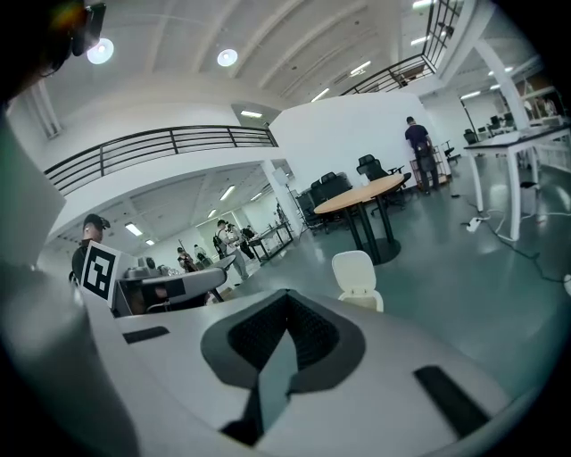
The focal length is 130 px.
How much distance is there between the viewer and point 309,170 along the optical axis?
3.694m

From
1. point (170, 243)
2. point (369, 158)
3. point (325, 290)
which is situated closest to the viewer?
point (325, 290)

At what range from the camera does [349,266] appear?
57.2 cm

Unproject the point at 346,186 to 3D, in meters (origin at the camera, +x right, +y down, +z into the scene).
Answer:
(1.258, -0.847, 2.642)

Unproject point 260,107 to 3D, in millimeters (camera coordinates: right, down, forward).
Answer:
(-1105, -4937, 4427)

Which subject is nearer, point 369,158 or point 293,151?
point 369,158

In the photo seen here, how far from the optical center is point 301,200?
338.8cm

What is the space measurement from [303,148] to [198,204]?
421.2cm

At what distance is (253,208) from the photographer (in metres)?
7.116

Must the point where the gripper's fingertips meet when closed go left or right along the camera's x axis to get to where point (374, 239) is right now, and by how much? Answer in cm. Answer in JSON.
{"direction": "right", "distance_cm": 85.4}

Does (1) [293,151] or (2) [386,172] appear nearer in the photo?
(2) [386,172]

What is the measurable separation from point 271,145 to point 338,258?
4700mm

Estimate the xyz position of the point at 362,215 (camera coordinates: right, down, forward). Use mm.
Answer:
(696, -106, 1140)

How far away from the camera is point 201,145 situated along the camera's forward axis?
2.517 metres

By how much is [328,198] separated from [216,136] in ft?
10.404

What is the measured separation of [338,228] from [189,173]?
321.1cm

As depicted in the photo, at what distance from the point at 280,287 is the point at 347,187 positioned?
2.329m

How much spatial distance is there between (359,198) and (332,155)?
280.9 cm

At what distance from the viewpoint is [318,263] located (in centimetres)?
184.0

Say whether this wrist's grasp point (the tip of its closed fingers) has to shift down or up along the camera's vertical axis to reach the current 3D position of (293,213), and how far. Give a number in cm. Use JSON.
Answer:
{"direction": "up", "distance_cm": 41.7}

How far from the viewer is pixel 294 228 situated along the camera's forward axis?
373.0 centimetres

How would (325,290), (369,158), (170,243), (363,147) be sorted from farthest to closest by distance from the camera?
(170,243) → (363,147) → (369,158) → (325,290)

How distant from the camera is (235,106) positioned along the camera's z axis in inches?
160.14

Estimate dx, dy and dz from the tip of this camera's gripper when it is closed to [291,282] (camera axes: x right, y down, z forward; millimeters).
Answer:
(66, 690, 1622)

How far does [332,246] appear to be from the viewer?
6.908ft

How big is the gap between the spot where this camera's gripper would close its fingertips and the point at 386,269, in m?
1.396

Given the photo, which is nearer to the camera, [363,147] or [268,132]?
[363,147]
